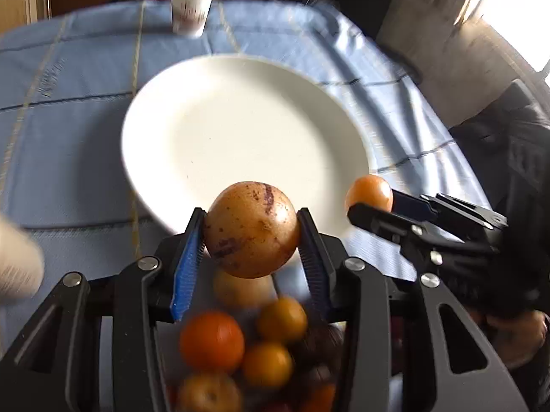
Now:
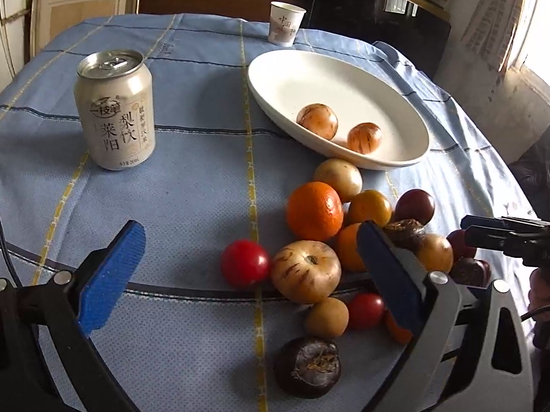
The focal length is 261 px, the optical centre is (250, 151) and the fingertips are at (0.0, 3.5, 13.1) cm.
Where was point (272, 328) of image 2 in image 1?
out of view
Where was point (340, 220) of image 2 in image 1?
[241, 346]
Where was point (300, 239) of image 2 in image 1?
[198, 371]
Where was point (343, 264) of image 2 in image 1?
[246, 388]
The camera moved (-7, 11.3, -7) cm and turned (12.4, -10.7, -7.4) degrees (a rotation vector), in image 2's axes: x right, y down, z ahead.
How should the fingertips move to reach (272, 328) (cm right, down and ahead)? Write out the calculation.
In image 1: out of view, so can't triangulate
Depth by eye: about 13.8 cm
Right of the camera: about 1.4 cm
Down from the camera: about 11.3 cm
From the fingertips = (right, down, depth) - fingertips = (1.4, 11.3, 13.8) - (0.0, 3.5, 13.1) = (1.4, 7.8, 0.7) cm
Between the fingers? no
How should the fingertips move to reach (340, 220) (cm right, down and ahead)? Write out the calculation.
In image 1: (241, 346)
Lens distortion: too large to triangulate
Depth by eye: about 17.4 cm
Right of the camera: about 6.5 cm
Down from the camera: about 4.9 cm
From the fingertips = (right, down, depth) - fingertips = (6.5, 4.9, 17.4) - (0.0, 3.5, 13.1) = (6.5, 1.4, 4.3) cm
Between the fingers? no
